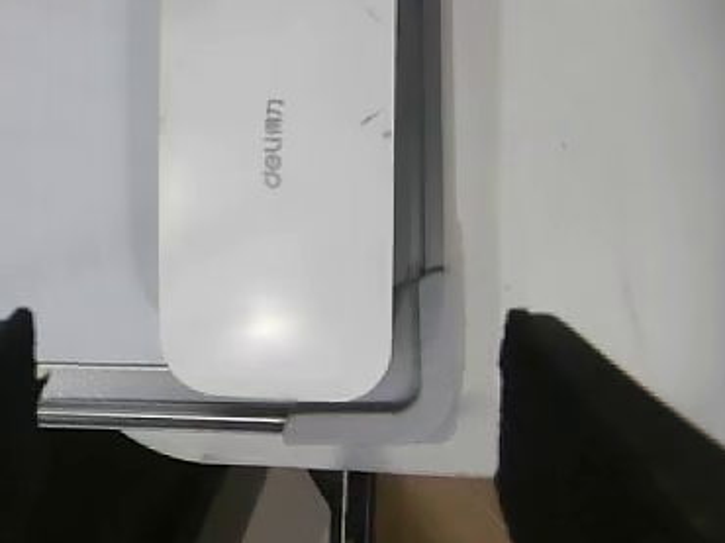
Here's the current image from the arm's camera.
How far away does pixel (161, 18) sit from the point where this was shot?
251 mm

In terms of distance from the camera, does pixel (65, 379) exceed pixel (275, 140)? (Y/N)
Y

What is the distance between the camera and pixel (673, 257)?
289 mm

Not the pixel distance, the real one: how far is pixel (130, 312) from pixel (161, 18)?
90 mm

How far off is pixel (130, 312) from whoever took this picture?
288 mm

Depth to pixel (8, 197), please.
286 mm

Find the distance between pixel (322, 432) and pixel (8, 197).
118 mm

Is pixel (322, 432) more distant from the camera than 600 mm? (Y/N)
N

